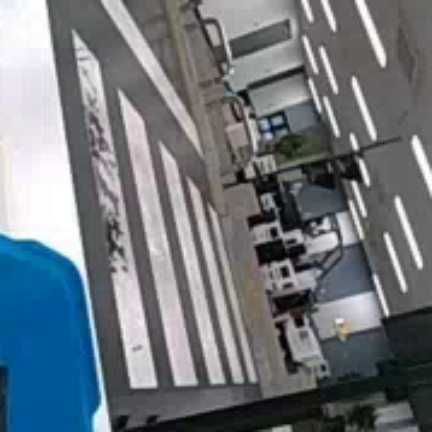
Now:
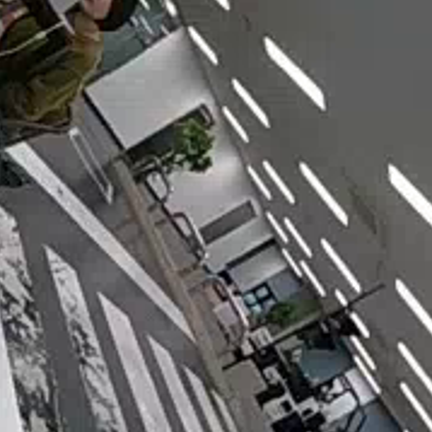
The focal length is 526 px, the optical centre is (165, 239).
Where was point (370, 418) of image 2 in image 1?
[346, 258]
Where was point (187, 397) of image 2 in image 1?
[184, 203]
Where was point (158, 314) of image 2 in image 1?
[171, 122]
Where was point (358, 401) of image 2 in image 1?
[340, 241]
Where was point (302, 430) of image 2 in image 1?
[282, 256]
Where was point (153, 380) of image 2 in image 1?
[157, 183]
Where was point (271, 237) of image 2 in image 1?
[301, 64]
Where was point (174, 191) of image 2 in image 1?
out of view
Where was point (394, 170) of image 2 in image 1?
out of view
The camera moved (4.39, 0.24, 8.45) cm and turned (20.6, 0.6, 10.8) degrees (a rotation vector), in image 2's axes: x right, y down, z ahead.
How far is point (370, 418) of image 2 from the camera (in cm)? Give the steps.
Match in image 1: (346, 258)
Lens distortion: small
Without the rotation = (346, 258) rotated by (-20.6, -0.6, -10.8) degrees = (371, 419)
Shift in x = 371 - 370 = 1 px, too small to triangulate
Depth by eye ~ 1009.9 cm
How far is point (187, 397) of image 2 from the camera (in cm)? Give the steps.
Match in image 1: (184, 203)
Lens distortion: small
Without the rotation = (184, 203) rotated by (-20.6, -0.6, -10.8) degrees = (190, 393)
Shift in y = 393 - 397 = -4 px, too small to triangulate
Depth by eye ~ 485.6 cm
